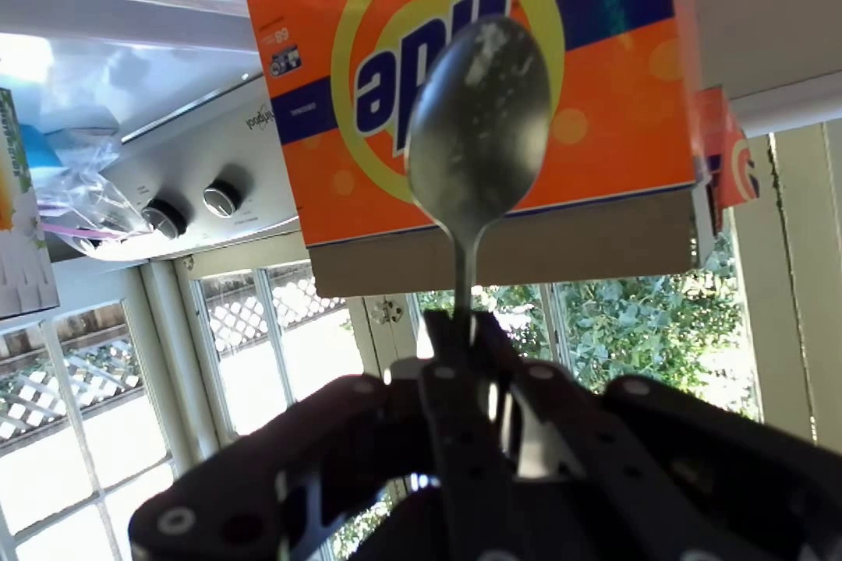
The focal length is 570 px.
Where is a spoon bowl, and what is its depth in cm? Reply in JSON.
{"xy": [481, 124], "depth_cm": 14.1}
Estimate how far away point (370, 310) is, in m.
1.437
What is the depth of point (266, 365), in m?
1.892
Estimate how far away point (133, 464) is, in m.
2.119
